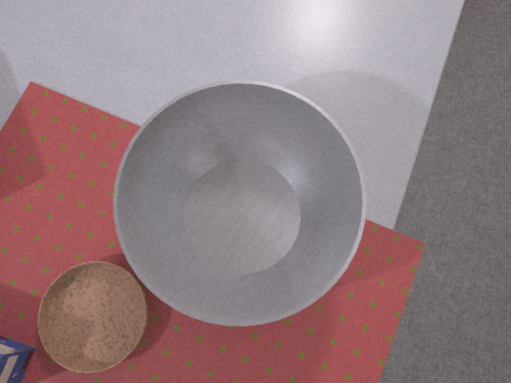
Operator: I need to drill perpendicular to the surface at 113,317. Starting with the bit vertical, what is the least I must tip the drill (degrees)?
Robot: 0
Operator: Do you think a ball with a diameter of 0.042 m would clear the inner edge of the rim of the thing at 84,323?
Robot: Yes.
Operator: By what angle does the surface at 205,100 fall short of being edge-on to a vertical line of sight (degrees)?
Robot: 8
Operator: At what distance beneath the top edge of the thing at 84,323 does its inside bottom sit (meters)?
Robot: 0.014
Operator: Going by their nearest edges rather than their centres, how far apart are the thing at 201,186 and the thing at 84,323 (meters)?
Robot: 0.030
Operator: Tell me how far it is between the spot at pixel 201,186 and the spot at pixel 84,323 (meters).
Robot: 0.160
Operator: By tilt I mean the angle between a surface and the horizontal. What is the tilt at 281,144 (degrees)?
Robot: 49
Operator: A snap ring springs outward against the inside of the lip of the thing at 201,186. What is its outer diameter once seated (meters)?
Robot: 0.188
